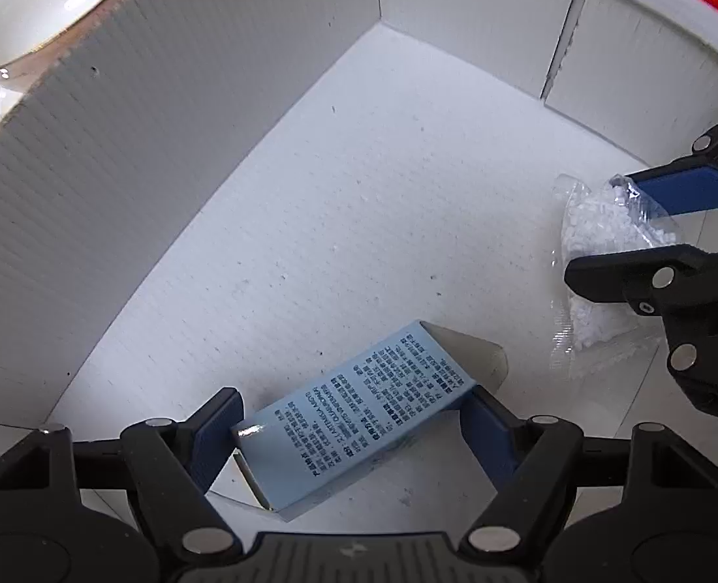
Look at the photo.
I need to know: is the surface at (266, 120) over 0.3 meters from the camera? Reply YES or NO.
NO.

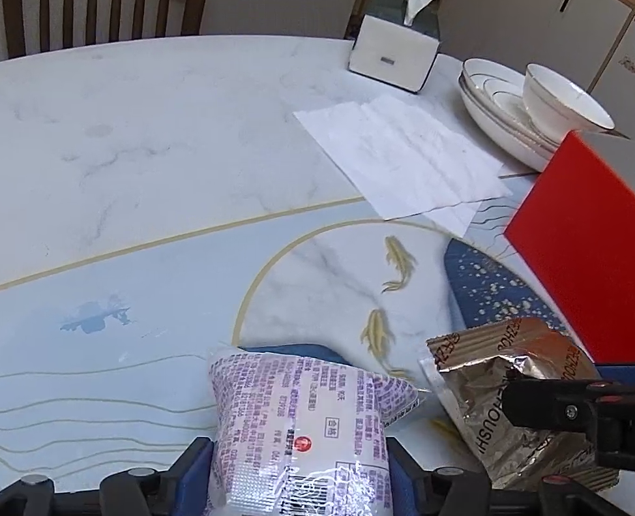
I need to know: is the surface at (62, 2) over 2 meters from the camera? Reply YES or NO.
NO.

